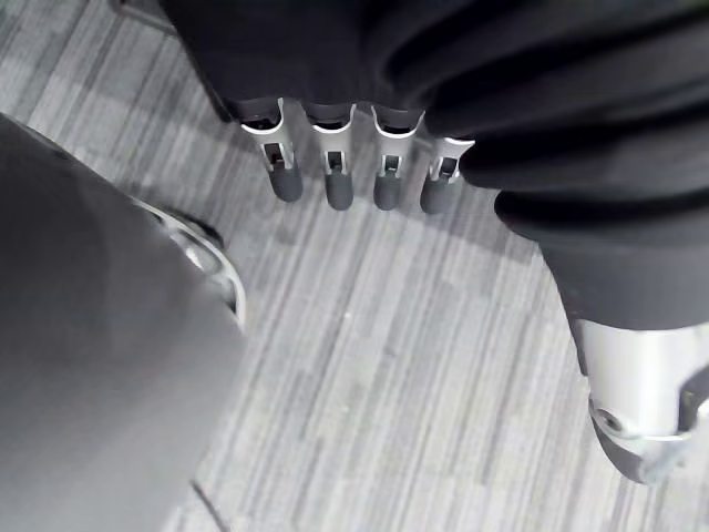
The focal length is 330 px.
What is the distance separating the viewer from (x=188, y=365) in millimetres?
193

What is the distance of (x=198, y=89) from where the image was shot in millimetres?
519

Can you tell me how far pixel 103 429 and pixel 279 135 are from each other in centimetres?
14.0

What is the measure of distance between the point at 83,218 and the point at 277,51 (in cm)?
11.5

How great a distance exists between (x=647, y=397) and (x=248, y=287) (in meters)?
0.490

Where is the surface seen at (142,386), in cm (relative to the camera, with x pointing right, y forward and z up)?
(-10.5, 15.7, -5.2)

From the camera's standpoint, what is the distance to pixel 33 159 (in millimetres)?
126

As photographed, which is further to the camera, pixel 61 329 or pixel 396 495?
pixel 396 495

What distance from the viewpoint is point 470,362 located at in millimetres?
613

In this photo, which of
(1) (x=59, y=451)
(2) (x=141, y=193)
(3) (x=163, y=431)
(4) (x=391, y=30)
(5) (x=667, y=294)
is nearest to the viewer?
(4) (x=391, y=30)

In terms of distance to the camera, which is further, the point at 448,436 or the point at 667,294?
the point at 448,436

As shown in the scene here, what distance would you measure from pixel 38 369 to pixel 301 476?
492mm

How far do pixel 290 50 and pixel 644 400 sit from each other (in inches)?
6.45

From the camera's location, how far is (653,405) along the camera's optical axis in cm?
12.0

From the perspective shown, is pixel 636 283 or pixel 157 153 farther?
pixel 157 153

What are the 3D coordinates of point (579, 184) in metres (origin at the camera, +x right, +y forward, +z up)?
(0.034, 0.052, 0.014)

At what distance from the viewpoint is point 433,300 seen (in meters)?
0.606

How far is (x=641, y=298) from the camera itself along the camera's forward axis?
0.276ft

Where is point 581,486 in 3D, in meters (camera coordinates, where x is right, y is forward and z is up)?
(0.436, 0.660, -0.421)

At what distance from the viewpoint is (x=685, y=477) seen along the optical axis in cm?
74.1

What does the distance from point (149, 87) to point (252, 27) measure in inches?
21.97

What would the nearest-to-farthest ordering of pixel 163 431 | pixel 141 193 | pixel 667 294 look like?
pixel 667 294 → pixel 163 431 → pixel 141 193

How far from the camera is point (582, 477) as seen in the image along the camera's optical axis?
0.662 metres
